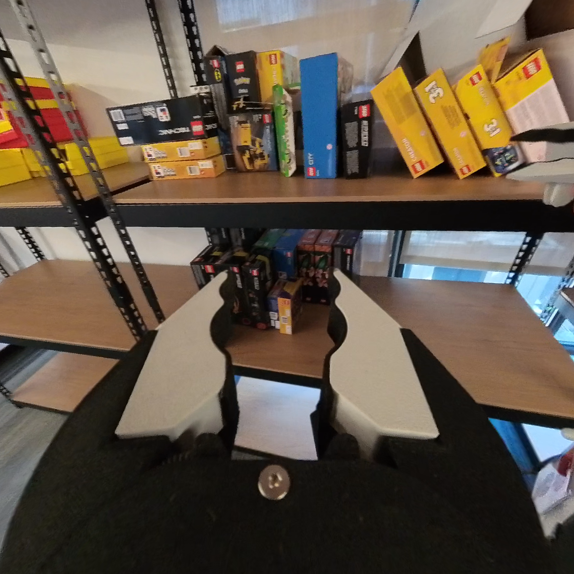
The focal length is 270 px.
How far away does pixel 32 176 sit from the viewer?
1029mm

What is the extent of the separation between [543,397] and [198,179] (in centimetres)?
107.4

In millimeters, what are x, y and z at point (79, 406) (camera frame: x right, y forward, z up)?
(-53, 67, -31)

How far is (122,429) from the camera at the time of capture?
0.061 meters

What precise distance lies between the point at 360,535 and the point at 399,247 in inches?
50.37

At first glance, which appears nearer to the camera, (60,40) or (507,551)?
(507,551)

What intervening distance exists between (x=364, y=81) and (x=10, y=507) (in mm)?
2201

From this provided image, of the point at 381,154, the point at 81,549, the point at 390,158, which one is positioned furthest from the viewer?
the point at 381,154

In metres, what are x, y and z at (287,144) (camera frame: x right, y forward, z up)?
(0.001, 0.644, 0.336)

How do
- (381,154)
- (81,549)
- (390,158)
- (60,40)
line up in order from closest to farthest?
(81,549) < (390,158) < (381,154) < (60,40)

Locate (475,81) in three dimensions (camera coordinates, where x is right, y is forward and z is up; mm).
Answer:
(317, 469, 346)

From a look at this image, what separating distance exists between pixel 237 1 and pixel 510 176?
0.997 m

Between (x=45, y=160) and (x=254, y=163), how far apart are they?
47.3 cm

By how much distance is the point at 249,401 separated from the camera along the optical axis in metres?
1.383

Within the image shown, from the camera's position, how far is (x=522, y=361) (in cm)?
79.1

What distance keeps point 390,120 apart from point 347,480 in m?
0.634

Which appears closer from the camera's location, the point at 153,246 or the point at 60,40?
the point at 60,40

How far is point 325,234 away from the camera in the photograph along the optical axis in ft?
3.349

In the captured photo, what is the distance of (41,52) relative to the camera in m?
0.484

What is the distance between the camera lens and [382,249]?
121.3 centimetres

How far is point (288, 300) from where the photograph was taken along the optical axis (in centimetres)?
86.3

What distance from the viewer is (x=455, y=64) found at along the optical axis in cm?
62.9

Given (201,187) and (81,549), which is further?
(201,187)
